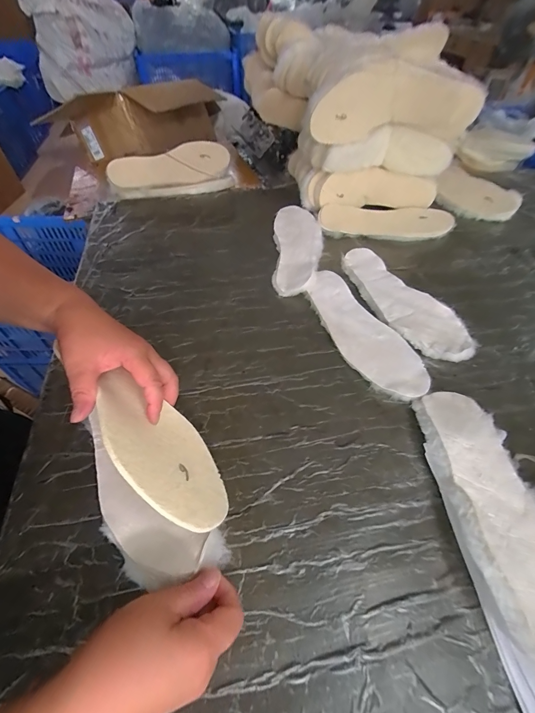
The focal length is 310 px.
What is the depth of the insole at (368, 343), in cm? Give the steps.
Opposite edges: (307, 284), (422, 396)
Physical span ≈ 24.8 cm
Span in the image = √((422 - 307)² + (396 - 284)²) = 161 px
Depth = focal length · physical span / span in the image = 310 · 24.8 / 161 = 47.8 cm
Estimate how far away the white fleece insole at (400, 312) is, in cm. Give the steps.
Opposite edges: (343, 256), (471, 358)
Physical span ≈ 27.2 cm
Span in the image = √((471 - 343)² + (358 - 256)²) = 164 px
Depth = focal length · physical span / span in the image = 310 · 27.2 / 164 = 51.4 cm
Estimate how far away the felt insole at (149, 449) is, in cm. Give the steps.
Opposite edges: (97, 392), (224, 519)
Physical span ≈ 17.5 cm
Span in the image = √((224 - 97)² + (519 - 392)²) = 180 px
Depth = focal length · physical span / span in the image = 310 · 17.5 / 180 = 30.1 cm
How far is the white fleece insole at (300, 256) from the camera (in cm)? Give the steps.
Opposite edges: (296, 206), (293, 296)
Physical span ≈ 17.5 cm
Span in the image = √((296 - 293)² + (296 - 206)²) = 90 px
Depth = focal length · physical span / span in the image = 310 · 17.5 / 90 = 60.3 cm
